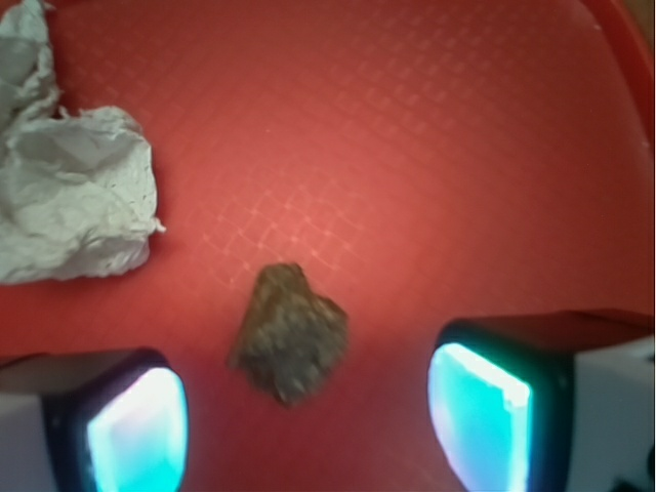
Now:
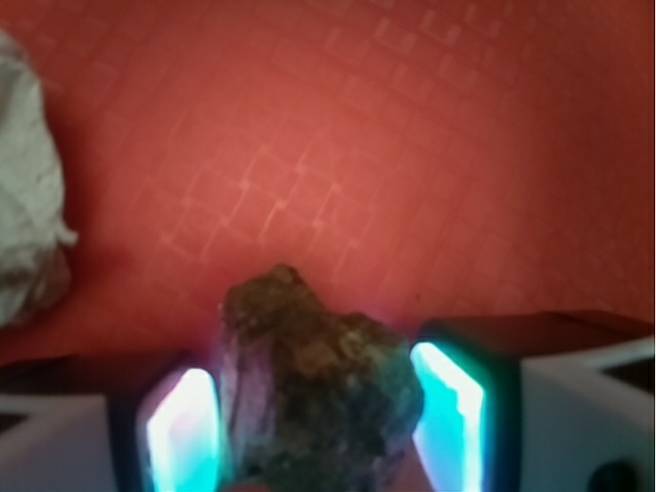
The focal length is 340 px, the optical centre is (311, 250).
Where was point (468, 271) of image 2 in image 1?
[386, 277]
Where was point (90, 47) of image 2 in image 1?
[174, 122]
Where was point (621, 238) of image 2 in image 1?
[505, 269]
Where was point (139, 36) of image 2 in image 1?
[203, 119]
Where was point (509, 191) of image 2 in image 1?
[420, 230]
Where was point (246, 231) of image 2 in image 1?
[252, 238]
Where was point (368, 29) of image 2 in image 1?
[339, 124]
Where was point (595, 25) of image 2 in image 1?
[509, 118]
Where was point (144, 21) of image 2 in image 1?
[206, 109]
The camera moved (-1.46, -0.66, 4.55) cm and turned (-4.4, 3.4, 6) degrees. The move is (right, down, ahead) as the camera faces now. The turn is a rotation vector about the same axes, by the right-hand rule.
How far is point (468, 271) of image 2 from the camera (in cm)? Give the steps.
Same point in image 1: (386, 277)
Lens distortion: small
Corrected for the turn = (386, 277) rotated by (4.4, -3.4, -6) degrees = (366, 244)
Parallax in x = 366 - 468 = -102 px
Pixels from centre = 366 - 311 = 55 px
Depth = (focal length * move right - pixels from centre * move ahead) / parallax = (340 * (-1.46) - 55 * 4.55) / (-102) = (-496.4 - 250.25) / (-102) = -746.65 / (-102) = 7.3 cm
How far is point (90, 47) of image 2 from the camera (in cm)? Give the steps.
Same point in image 1: (174, 122)
Lens distortion: too large to triangulate
Estimated depth ≈ 6.4 cm
